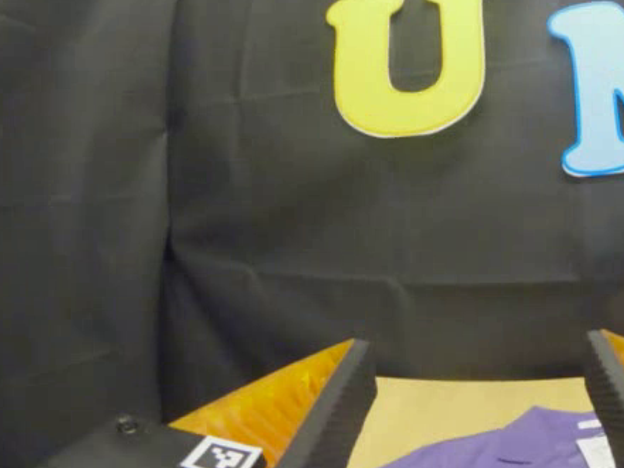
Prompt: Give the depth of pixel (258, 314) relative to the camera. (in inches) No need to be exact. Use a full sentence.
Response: The distance from the camera to pixel (258, 314) is 43 inches.

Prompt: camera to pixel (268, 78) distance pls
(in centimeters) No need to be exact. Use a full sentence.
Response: Pixel (268, 78) sits 101 centimeters from the camera.

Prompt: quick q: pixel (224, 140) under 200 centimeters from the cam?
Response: Yes.

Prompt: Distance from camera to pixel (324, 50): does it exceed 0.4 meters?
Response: Yes.

